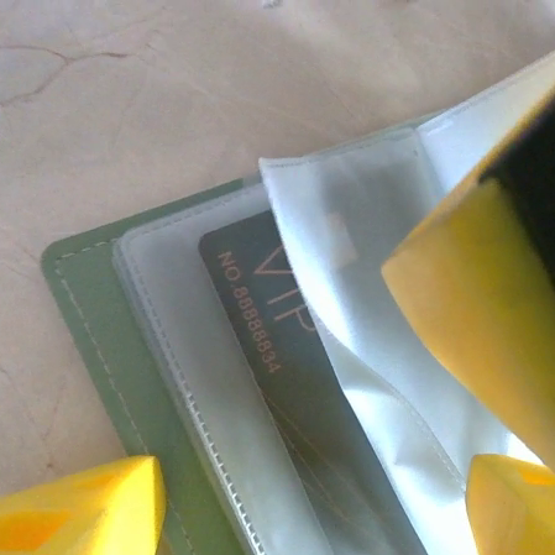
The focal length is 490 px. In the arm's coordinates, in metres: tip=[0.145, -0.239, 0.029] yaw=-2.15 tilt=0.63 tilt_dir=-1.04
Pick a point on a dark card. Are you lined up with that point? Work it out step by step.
Dark card: pixel (293, 396)
Where the gripper would land if lowered straight down: (298, 468)
Error right in the picture ≈ -0.002 m
Error up in the picture ≈ 0.016 m
Picture right, in the arm's axes = (cos(yaw), sin(yaw)) = (cos(-2.15), sin(-2.15)) = (-0.547, -0.837)
Picture up, in the arm's axes = (-sin(yaw), cos(yaw)) = (0.837, -0.547)
Move = error right × picture right + error up × picture up = -0.002 × (-0.547, -0.837) + 0.016 × (0.837, -0.547) = (0.014, -0.007) m
Goal = tip + move = (0.145, -0.239) + (0.014, -0.007) = (0.159, -0.246) m
Length of the move = √(0.014² + (-0.007)²) = 0.016 m
Lined up (within 0.02 m)? 0.016 < 0.02, so yes
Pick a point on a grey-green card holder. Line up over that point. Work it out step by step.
Grey-green card holder: pixel (108, 359)
Where the gripper would land if lowered straight down: (298, 468)
Error right in the picture ≈ -0.038 m
Error up in the picture ≈ 0.024 m
Picture right, in the arm's axes = (cos(yaw), sin(yaw)) = (cos(-2.15), sin(-2.15)) = (-0.547, -0.837)
Picture up, in the arm's axes = (-sin(yaw), cos(yaw)) = (0.837, -0.547)
Move = error right × picture right + error up × picture up = -0.038 × (-0.547, -0.837) + 0.024 × (0.837, -0.547) = (0.041, 0.019) m
Goal = tip + move = (0.145, -0.239) + (0.041, 0.019) = (0.186, -0.220) m
Length of the move = √(0.041² + 0.019²) = 0.045 m
Lined up before moving (within 0.02 m)? 0.045 ≥ 0.02, so no
